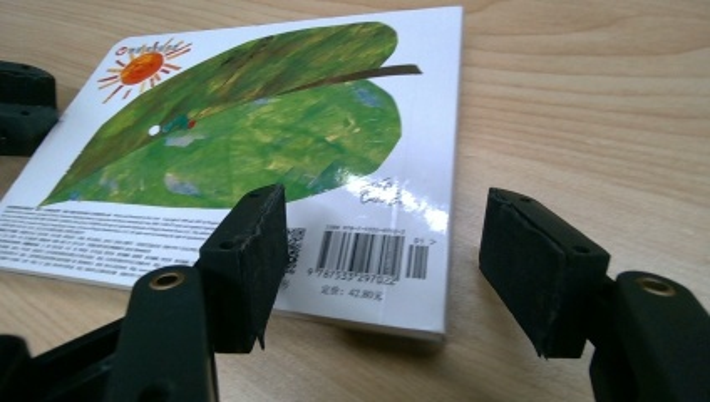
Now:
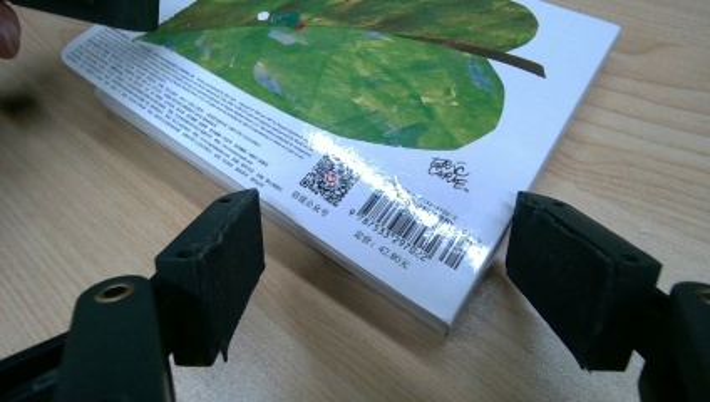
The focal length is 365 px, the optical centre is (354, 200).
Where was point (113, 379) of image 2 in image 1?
on the gripper
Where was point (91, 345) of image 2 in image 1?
on the gripper
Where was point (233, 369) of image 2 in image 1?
hidden
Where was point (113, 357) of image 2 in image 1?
on the gripper
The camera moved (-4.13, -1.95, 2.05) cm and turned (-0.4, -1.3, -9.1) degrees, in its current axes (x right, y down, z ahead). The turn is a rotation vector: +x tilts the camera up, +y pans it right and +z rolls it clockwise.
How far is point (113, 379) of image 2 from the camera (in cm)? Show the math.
Same point in image 1: it moves with the camera, so can't triangulate
Depth ≈ 4.5 cm
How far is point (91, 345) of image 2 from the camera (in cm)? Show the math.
Same point in image 1: it moves with the camera, so can't triangulate
Depth ≈ 5.0 cm
